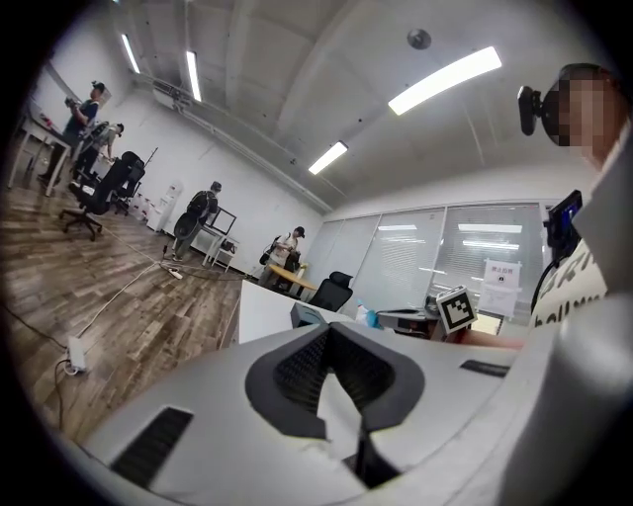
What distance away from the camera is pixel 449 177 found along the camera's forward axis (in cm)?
172.2

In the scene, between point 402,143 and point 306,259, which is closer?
point 402,143

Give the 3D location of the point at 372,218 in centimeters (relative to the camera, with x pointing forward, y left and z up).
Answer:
(274.4, -94.6, 58.5)

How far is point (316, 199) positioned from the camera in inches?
153.24

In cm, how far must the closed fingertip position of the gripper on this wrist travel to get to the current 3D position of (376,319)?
24.7

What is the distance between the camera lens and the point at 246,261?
3.56m

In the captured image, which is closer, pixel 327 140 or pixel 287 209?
pixel 327 140

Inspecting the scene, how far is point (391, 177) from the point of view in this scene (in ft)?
9.46

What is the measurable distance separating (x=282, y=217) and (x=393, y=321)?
4.01 metres

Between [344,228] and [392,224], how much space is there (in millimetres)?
1243

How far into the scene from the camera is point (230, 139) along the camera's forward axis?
2.67 metres

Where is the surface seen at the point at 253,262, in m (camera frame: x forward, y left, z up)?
(3.643, 1.794, -0.339)

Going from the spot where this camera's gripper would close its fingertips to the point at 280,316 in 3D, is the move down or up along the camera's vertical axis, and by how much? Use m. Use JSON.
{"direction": "down", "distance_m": 0.264}

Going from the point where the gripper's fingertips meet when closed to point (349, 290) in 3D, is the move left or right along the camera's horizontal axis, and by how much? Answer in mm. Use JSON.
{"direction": "right", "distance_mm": 298}

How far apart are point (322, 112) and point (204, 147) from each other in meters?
3.04

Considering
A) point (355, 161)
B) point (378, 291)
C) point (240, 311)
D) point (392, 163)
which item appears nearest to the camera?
point (240, 311)

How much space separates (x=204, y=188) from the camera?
2896 millimetres

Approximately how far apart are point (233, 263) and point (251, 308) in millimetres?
3429

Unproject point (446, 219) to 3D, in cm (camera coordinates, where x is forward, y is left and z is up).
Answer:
(150.3, -151.4, 36.2)

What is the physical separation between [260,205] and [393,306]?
145.25 inches

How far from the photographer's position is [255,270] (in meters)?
3.67

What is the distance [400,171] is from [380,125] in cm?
103.2

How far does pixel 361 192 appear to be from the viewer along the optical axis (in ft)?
11.68

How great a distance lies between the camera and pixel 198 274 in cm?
204.3

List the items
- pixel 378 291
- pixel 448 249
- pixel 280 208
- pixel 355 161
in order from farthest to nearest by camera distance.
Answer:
pixel 280 208 > pixel 355 161 > pixel 378 291 > pixel 448 249

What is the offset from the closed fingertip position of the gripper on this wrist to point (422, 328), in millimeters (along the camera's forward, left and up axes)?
(118, -178, -95)

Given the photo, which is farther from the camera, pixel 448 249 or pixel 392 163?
pixel 392 163
